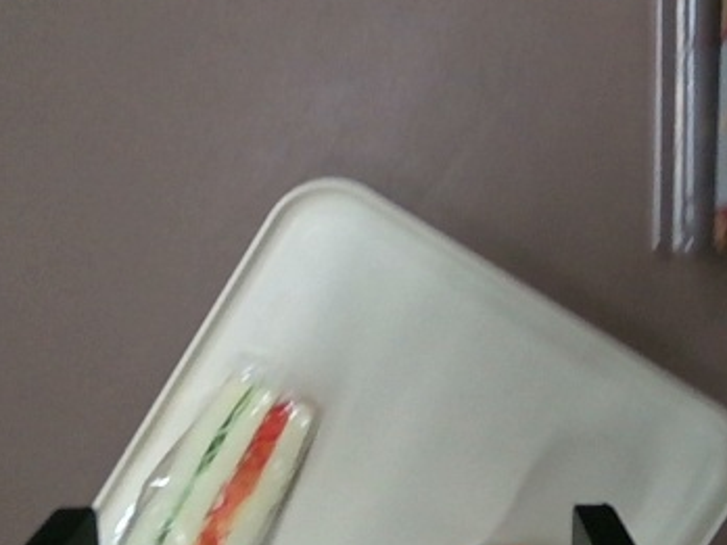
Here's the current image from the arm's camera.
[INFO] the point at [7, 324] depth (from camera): 41 cm
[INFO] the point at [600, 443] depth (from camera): 40 cm
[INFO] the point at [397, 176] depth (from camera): 40 cm
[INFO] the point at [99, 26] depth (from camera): 40 cm
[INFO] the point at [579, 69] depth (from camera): 39 cm
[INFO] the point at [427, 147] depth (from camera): 39 cm
